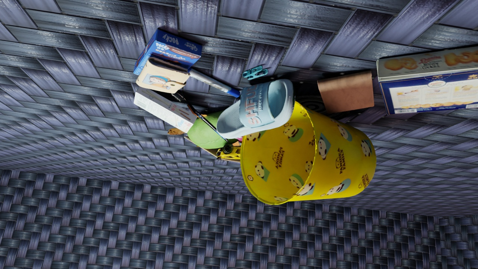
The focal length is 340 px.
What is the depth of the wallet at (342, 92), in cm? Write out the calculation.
Endpoints: (321, 97), (373, 87)
Physical size ≈ 10.7 cm
Size in the image = sqrt((373 - 321)^2 + (97 - 87)^2) = 53 px
Depth = focal length * physical size / size in the image = 340 * 10.7 / 53 = 68.6 cm
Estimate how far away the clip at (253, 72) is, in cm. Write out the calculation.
Endpoints: (242, 76), (267, 69)
Physical size ≈ 5.2 cm
Size in the image = sqrt((267 - 242)^2 + (76 - 69)^2) = 26 px
Depth = focal length * physical size / size in the image = 340 * 5.2 / 26 = 68.0 cm
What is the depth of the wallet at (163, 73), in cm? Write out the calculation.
Endpoints: (142, 69), (185, 85)
Physical size ≈ 9.0 cm
Size in the image = sqrt((185 - 142)^2 + (85 - 69)^2) = 46 px
Depth = focal length * physical size / size in the image = 340 * 9.0 / 46 = 66.5 cm
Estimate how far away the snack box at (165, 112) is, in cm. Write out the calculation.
Endpoints: (135, 92), (192, 125)
Physical size ≈ 16.5 cm
Size in the image = sqrt((192 - 135)^2 + (125 - 92)^2) = 66 px
Depth = focal length * physical size / size in the image = 340 * 16.5 / 66 = 85.0 cm
